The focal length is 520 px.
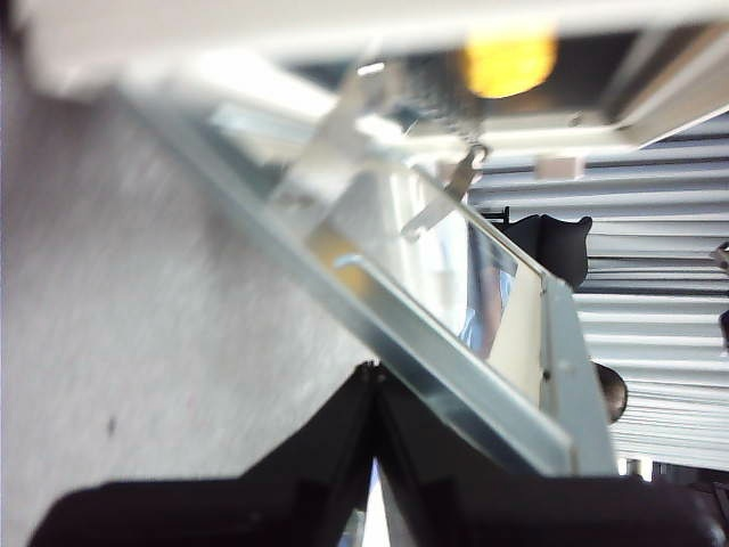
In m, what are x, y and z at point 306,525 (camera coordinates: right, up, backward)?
(-0.008, -0.030, -0.061)

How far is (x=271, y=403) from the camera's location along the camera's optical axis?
0.29 metres

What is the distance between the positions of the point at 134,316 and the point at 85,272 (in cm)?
2.7

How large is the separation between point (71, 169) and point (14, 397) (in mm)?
73

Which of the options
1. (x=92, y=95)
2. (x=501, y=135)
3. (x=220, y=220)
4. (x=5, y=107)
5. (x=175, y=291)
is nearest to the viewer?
(x=5, y=107)

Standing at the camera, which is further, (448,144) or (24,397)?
(448,144)

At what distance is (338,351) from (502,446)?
0.28 m

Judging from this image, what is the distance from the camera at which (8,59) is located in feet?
0.49

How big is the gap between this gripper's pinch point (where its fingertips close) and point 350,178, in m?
0.06

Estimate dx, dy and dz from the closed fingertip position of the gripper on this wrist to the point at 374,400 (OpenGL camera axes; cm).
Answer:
(-0.1, 0.3, 1.3)

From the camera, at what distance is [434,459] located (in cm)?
8.3

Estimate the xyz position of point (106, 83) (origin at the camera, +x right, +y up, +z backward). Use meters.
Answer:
(-0.064, 0.046, -0.125)

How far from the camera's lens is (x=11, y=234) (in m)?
0.15

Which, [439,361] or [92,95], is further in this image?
[92,95]

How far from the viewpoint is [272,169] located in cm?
12.8

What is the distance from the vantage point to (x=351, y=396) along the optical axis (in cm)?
10.8

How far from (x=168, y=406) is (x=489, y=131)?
25.9 cm

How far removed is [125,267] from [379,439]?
13.1cm

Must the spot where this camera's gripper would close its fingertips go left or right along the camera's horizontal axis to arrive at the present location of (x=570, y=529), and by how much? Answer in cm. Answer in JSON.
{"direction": "right", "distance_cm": 1.9}

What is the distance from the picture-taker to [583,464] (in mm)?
120

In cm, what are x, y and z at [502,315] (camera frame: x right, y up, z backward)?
(6.2, -2.0, -24.8)

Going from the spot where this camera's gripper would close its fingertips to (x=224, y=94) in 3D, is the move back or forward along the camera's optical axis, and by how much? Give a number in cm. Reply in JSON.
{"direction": "forward", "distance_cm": 3.8}

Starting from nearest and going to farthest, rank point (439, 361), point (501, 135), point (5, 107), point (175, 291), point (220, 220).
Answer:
point (439, 361) → point (5, 107) → point (175, 291) → point (220, 220) → point (501, 135)

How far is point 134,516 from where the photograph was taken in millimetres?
53

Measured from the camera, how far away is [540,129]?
1.113 ft

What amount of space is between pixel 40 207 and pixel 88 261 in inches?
0.94

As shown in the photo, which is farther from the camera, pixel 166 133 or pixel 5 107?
pixel 5 107
